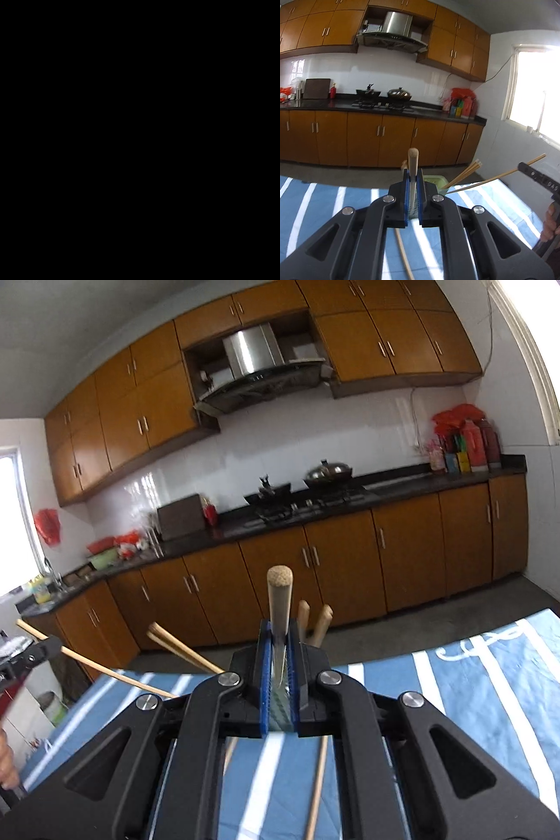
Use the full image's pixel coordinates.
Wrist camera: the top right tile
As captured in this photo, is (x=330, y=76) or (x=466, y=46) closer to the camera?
(x=330, y=76)

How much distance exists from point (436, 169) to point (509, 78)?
5.812 feet

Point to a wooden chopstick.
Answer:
[413,163]

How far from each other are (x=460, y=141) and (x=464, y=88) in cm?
106.6

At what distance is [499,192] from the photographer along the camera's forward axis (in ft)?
2.036

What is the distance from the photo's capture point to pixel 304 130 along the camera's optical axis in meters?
1.042

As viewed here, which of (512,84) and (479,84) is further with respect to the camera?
(479,84)

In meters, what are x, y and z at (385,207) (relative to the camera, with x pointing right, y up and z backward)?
(-0.019, -0.039, -0.067)

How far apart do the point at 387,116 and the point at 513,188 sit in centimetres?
189.8

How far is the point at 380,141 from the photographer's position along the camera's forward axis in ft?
4.763

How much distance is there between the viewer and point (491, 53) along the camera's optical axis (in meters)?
1.663

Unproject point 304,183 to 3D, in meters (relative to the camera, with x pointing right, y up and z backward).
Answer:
(-0.457, -0.175, -0.358)

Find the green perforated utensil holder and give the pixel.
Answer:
(435,179)

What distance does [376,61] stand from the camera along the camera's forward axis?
5.118 ft

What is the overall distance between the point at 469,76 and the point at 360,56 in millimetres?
1707

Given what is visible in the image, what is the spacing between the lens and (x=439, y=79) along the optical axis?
2.004 metres

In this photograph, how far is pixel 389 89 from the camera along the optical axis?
1.788m

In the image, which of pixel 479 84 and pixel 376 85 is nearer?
pixel 376 85

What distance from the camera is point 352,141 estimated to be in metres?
1.328
